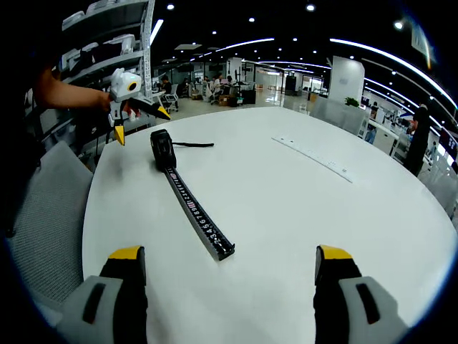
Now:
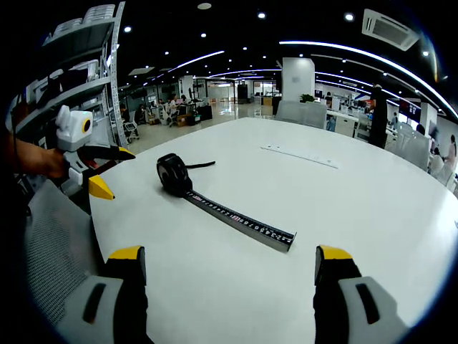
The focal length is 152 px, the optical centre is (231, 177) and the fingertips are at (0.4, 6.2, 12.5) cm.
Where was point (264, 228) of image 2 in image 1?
[209, 225]
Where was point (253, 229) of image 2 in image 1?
[198, 222]
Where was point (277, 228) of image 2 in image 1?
[221, 231]
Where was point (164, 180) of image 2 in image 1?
[154, 153]
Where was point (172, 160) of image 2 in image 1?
[161, 135]
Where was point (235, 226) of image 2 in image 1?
[187, 213]
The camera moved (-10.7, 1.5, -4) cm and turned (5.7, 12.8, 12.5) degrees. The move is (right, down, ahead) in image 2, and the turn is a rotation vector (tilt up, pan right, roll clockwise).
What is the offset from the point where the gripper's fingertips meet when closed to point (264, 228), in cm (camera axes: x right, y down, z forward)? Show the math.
Same point in image 1: (209, 225)
Lens distortion: small
Corrected for the turn = (209, 225) rotated by (-5.7, -12.8, -12.5) degrees = (185, 253)
Disparity in x = 185 - 264 = -79 px
Pixels from centre = 185 - 231 = -46 px
Depth = (focal length * move right - pixels from centre * move ahead) / disparity = (152 * (-10.7) - (-46) * (-4)) / (-79) = (-1626.4 - 184) / (-79) = -1810.4 / (-79) = 22.9 cm
Right of the camera: about 5.2 cm
Down from the camera: about 8.3 cm
Offset = (right, down, depth) - fingertips = (5.2, 8.3, 22.9) - (0.4, 6.2, 12.5) = (4.8, 2.1, 10.4) cm
Would closing now pinch that exact spot? no
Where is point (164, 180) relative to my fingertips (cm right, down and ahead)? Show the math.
Same point in image 1: (154, 153)
Lens distortion: too large to triangulate
Estimated depth: about 32.6 cm
Right of the camera: about -15.6 cm
Down from the camera: about 0.9 cm
Offset = (right, down, depth) - fingertips = (-15.6, 0.9, 32.6) - (0.4, 6.2, 12.5) = (-16.0, -5.3, 20.1) cm
Would closing now pinch that exact spot? no
